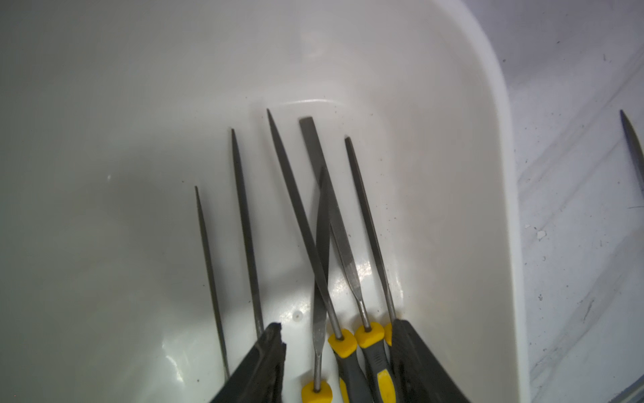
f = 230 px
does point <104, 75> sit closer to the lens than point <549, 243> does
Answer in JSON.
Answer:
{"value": true}
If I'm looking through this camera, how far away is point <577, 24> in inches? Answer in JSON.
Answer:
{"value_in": 6.1}
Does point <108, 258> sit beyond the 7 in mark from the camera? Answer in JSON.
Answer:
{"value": false}
